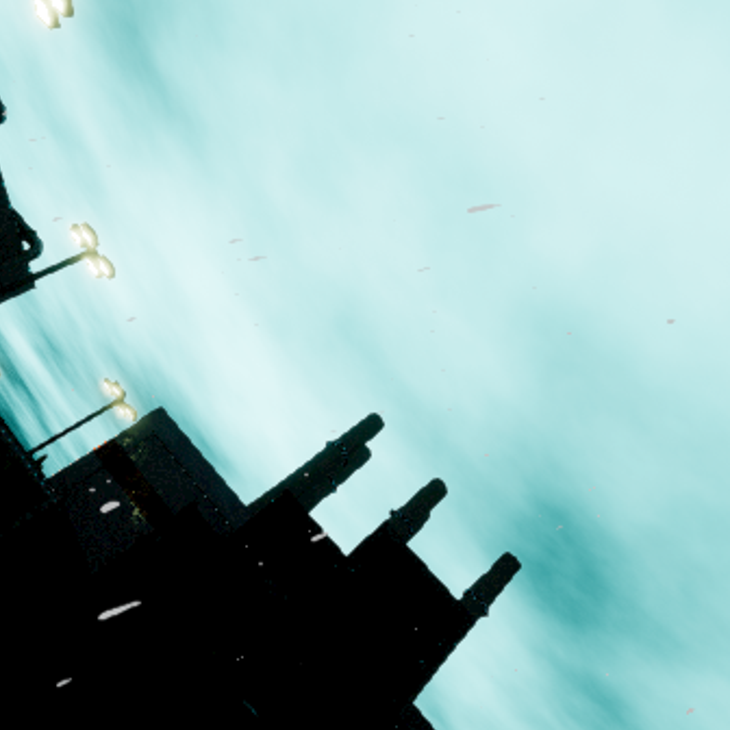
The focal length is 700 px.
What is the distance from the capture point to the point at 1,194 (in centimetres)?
5402

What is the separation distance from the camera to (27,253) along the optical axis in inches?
2288

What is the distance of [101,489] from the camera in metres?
33.9

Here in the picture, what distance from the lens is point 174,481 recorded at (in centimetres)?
3455

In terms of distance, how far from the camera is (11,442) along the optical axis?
14.4 meters

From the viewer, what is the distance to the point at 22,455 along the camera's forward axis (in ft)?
47.0

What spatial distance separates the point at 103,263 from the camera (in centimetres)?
2616

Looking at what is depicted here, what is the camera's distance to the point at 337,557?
17.2 meters
